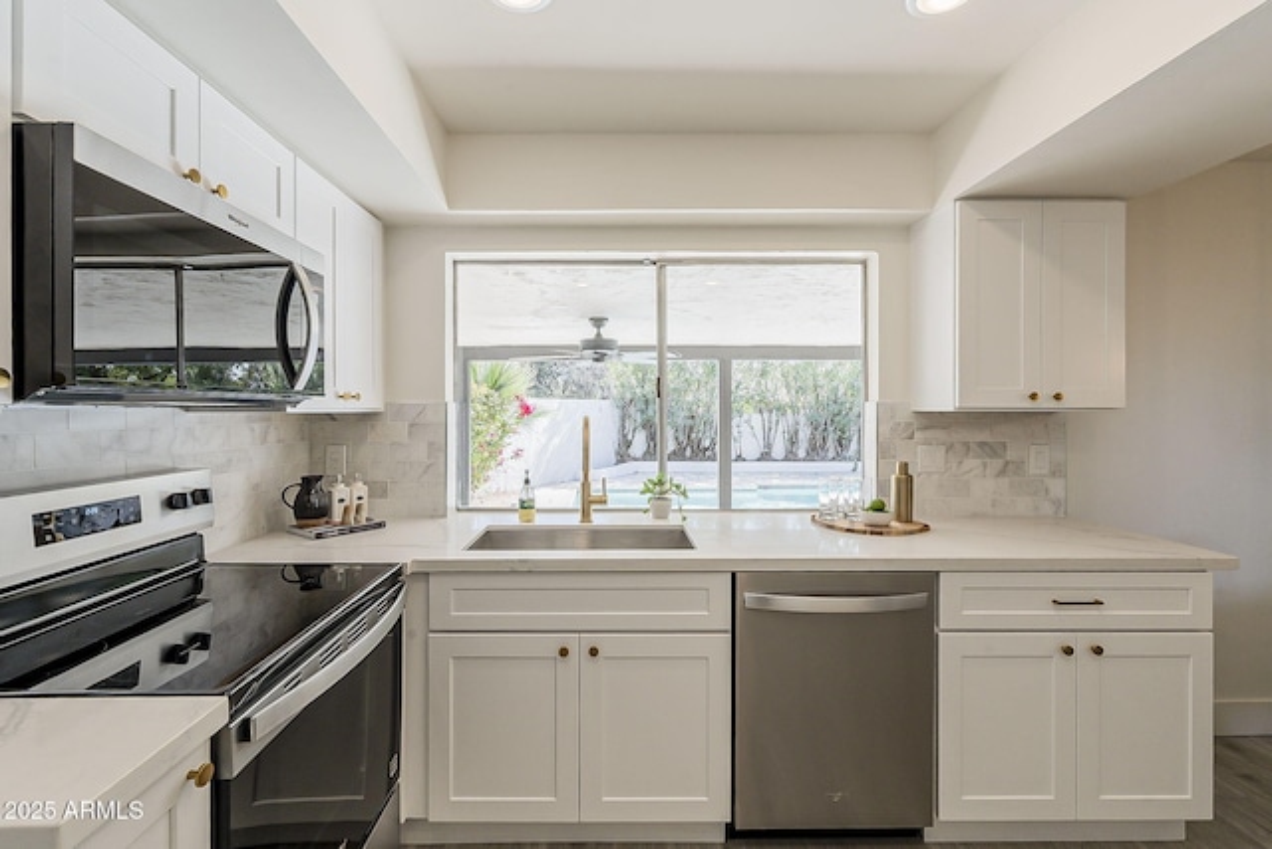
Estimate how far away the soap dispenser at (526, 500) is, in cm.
270.5
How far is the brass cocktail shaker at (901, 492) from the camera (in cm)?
252.1
